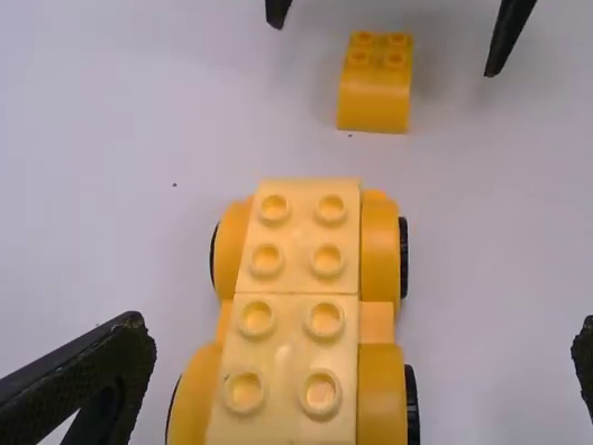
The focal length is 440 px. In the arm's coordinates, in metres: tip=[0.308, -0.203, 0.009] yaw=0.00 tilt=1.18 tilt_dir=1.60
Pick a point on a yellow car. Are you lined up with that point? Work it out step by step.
Yellow car: at (299, 316)
Where the gripper would land if lowered vertically: (365, 355)
Offset right in the image ≈ -0.016 m
Offset up in the image ≈ 0.009 m
Image right, in the arm's axes = (cos(yaw), sin(yaw)) = (cos(0.00), sin(0.00)) = (1.000, 0.000)
Image up, in the arm's axes = (-sin(yaw), cos(yaw)) = (0.000, 1.000)
Move = offset right × image right + offset up × image up = -0.016 × (1.000, 0.000) + 0.009 × (0.000, 1.000) = (-0.016, 0.009) m
Goal = tip + move = (0.308, -0.203) + (-0.016, 0.009) = (0.292, -0.194) m
Distance to move = √((-0.016)² + 0.009²) = 0.018 m
Lined up (within 0.02 m)? 0.018 < 0.02, so yes
